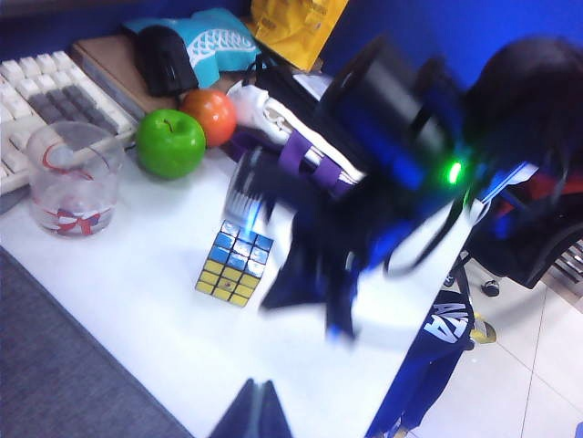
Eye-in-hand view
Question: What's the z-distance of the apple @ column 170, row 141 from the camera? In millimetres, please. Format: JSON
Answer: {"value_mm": 469}

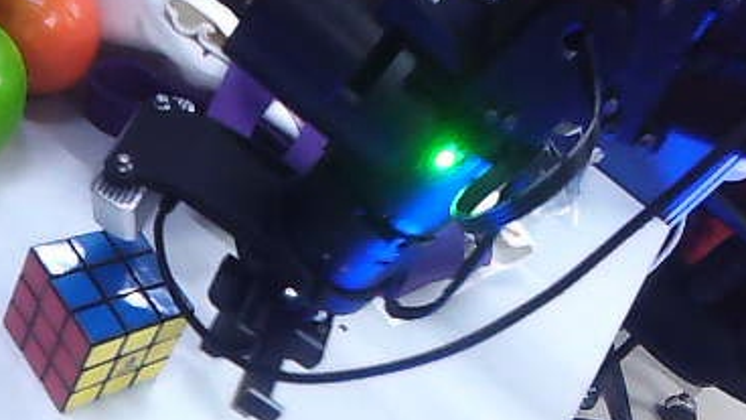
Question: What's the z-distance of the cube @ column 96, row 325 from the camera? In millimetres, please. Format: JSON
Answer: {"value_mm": 396}

